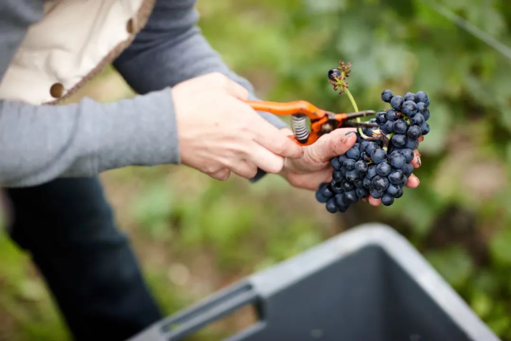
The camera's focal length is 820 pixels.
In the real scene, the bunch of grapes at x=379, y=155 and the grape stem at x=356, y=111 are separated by 72 millimeters, point to point.
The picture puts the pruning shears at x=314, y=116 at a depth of 831 millimeters.
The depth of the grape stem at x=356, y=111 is 863 millimeters.
